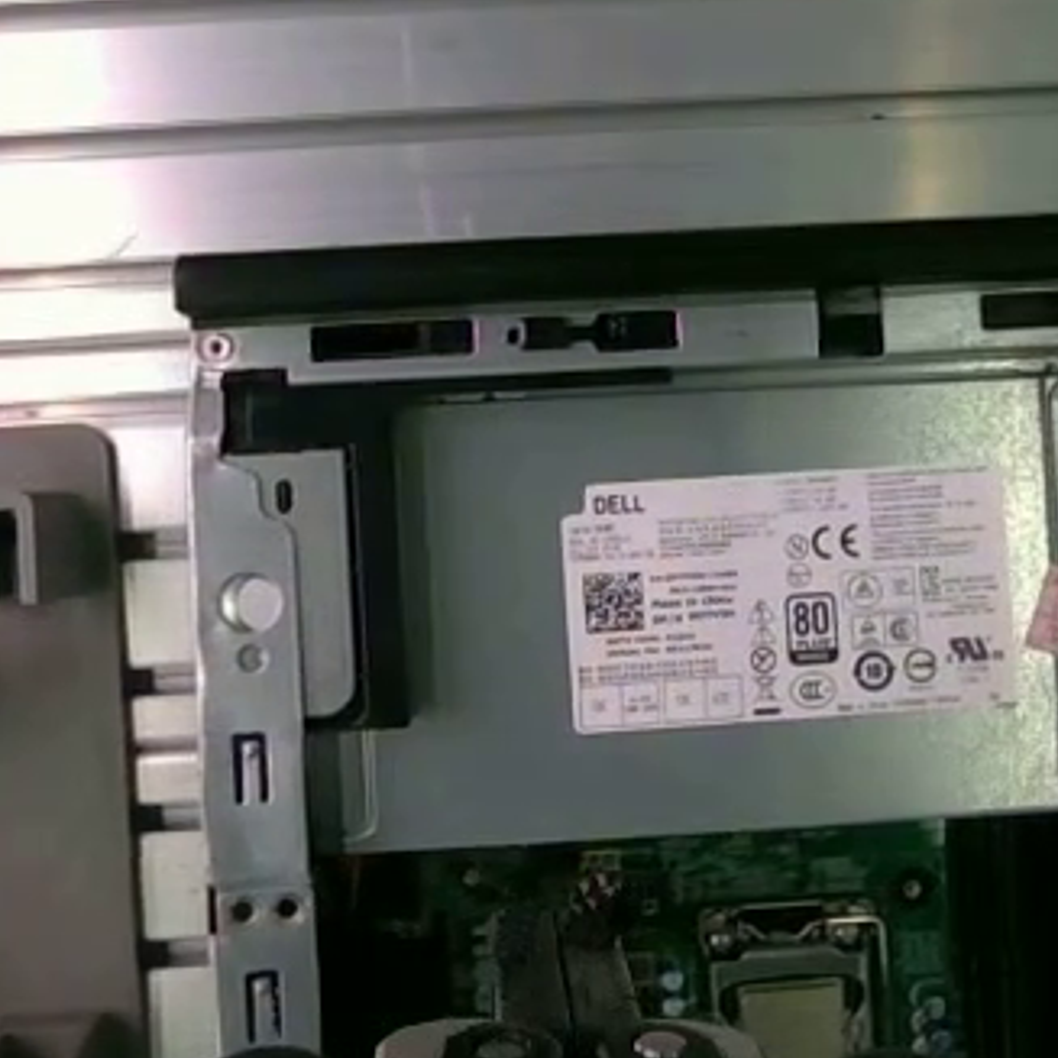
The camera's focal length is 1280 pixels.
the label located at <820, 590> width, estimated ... 42 mm
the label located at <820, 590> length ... 77 mm
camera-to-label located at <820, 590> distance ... 221 mm
